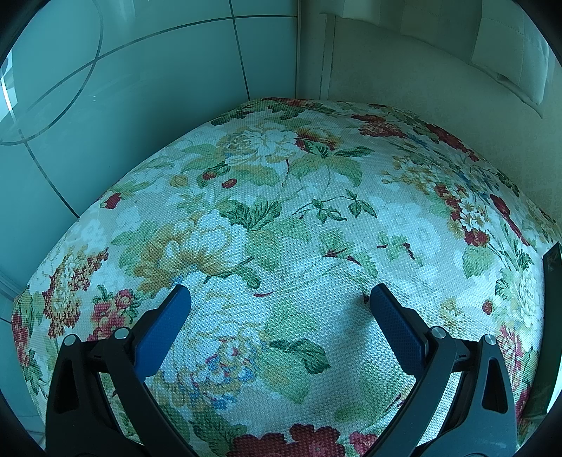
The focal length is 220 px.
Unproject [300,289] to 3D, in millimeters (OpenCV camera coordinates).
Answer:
(12, 35, 124)

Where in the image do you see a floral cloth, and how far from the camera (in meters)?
(281, 218), 0.156 meters

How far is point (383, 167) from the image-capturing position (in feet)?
0.634

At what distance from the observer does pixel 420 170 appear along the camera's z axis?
19.5 centimetres

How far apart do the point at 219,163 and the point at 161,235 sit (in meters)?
0.091

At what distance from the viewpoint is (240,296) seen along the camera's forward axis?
121 millimetres

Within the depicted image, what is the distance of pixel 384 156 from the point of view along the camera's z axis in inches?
8.13

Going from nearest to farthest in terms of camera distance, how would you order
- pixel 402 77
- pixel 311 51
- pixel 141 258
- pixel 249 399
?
pixel 249 399 < pixel 141 258 < pixel 402 77 < pixel 311 51

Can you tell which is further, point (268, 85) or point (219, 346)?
point (268, 85)

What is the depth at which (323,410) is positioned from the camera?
0.267ft

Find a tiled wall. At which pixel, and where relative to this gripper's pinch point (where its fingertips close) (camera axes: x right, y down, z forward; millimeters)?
[123,88], offset (-211, -225, 53)

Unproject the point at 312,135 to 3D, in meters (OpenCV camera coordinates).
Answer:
(0.036, -0.108, 0.228)

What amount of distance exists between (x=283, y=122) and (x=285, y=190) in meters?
0.124

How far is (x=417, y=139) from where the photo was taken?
0.254 meters

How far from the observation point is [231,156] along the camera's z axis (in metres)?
0.204

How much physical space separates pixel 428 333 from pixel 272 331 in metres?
0.079

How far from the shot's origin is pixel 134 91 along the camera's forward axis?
0.201 meters

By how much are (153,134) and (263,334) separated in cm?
32.5

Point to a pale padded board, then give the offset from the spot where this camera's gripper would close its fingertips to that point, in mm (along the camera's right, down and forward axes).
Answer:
(422, 88), offset (304, -340, 185)

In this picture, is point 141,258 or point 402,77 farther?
point 402,77
